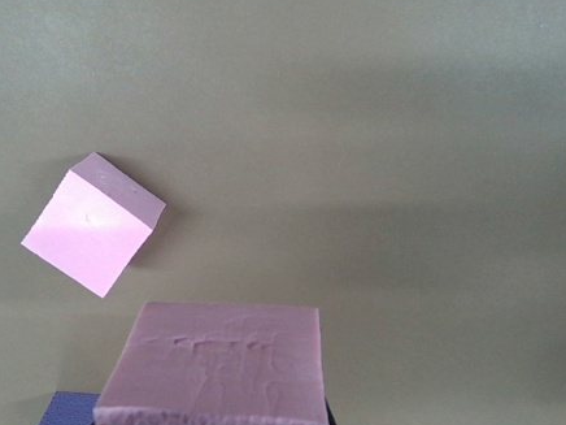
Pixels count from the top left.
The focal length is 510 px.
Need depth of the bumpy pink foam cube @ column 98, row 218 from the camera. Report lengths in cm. 31.0 cm.
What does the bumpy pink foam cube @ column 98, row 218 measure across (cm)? 6.0 cm.
